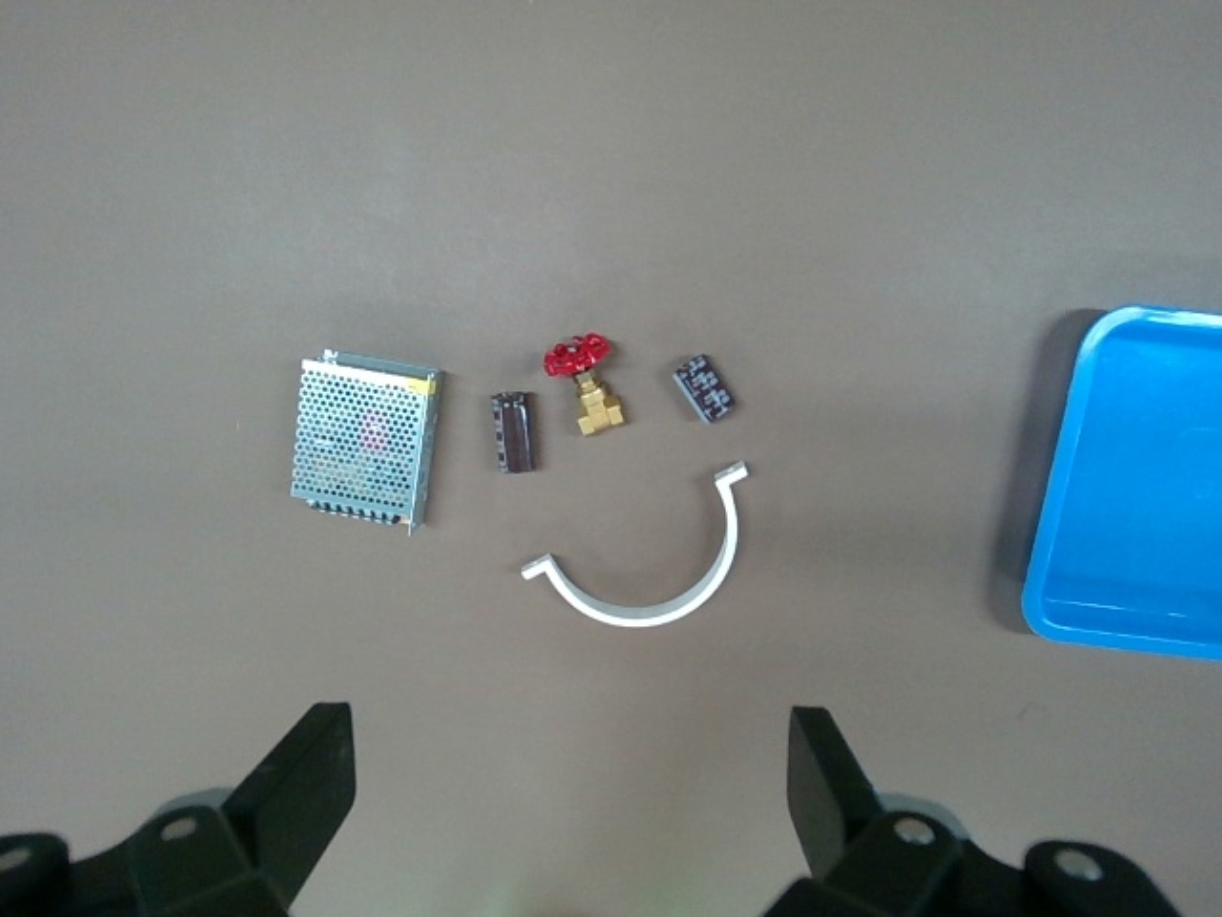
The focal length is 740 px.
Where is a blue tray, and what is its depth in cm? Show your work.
Location: (1127, 554)
Opposite edges: (1121, 308), (1121, 648)
Size in the image = 648 − 308 = 340 px
Real size ≈ 26.5 cm
Distance from the camera = focal length × real size / size in the image = 740 × 26.5 / 340 = 57.7 cm
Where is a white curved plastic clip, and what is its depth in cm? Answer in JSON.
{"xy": [621, 616], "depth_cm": 61.2}
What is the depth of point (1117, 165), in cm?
54.3
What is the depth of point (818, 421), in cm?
59.0
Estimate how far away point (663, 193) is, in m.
0.562
